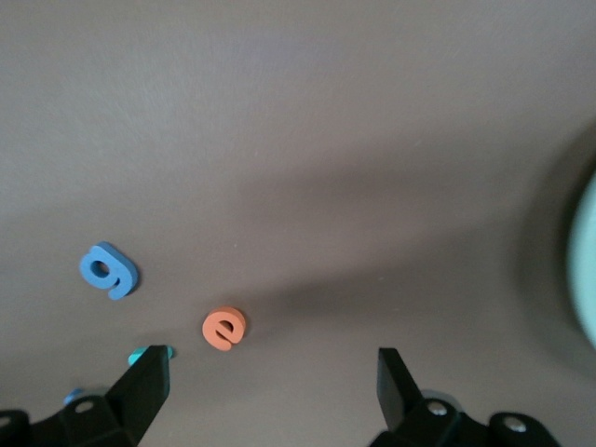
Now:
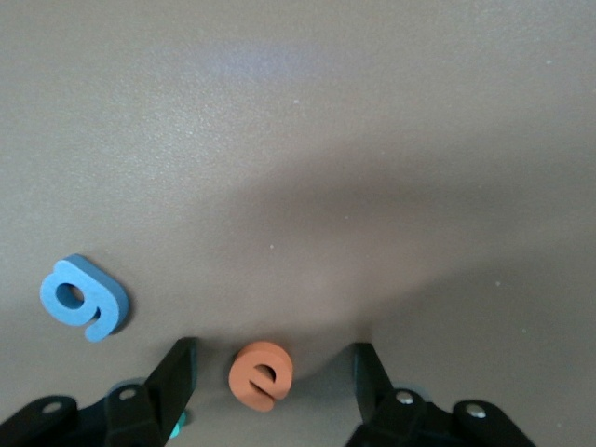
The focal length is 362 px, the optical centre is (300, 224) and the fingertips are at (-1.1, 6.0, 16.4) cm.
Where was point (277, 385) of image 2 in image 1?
[234, 334]
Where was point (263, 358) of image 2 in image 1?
[225, 317]
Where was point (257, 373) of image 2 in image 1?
[221, 326]
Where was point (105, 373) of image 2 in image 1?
[120, 321]
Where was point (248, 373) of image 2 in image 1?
[214, 326]
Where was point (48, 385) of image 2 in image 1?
[79, 326]
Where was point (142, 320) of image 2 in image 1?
[148, 287]
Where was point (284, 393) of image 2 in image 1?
[238, 339]
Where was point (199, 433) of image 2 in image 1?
[181, 362]
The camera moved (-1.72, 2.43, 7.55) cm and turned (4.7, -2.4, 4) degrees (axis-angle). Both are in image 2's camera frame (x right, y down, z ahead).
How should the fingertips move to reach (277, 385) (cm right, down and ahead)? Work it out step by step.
In image 1: (234, 334)
Lens distortion: small
Without the rotation = (234, 334) rotated by (-4.7, 2.4, -4) degrees = (257, 370)
Disparity in x = 257 - 277 = -20 px
Pixels from centre = 257 - 300 = -43 px
Depth = (focal length · move right - pixels from centre · move ahead) / disparity = (362 · (-1.72) - (-43) · 7.55) / (-20) = (-622.64 - (-324.65)) / (-20) = -297.99 / (-20) = 14.9 cm
Right of the camera = (x - centre x) · depth / focal length = (277 - 300) · 14.9 / 362 = -0.9 cm
Down from the camera = (y - centre y) · depth / focal length = (385 - 224) · 14.9 / 362 = 6.6 cm
Offset = (right, down, depth) - fingertips = (-0.9, 6.6, 14.9) - (-1.1, 6.0, 16.4) = (0.2, 0.6, -1.5) cm
Would closing now pinch that exact spot? yes
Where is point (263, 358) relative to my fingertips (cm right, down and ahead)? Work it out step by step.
In image 1: (225, 317)
Lens distortion: small
Without the rotation = (225, 317) rotated by (-4.7, 2.4, -4) degrees = (247, 353)
Disparity in x = 247 - 263 = -16 px
Pixels from centre = 247 - 300 = -53 px
Depth = (focal length · move right - pixels from centre · move ahead) / disparity = (362 · (-1.72) - (-53) · 7.55) / (-16) = (-622.64 - (-400.15)) / (-16) = -222.49 / (-16) = 13.9 cm
Right of the camera = (x - centre x) · depth / focal length = (263 - 300) · 13.9 / 362 = -1.4 cm
Down from the camera = (y - centre y) · depth / focal length = (358 - 224) · 13.9 / 362 = 5.1 cm
Offset = (right, down, depth) - fingertips = (-1.4, 5.1, 13.9) - (-1.1, 6.0, 16.4) = (-0.3, -0.9, -2.5) cm
Would closing now pinch that exact spot? maybe
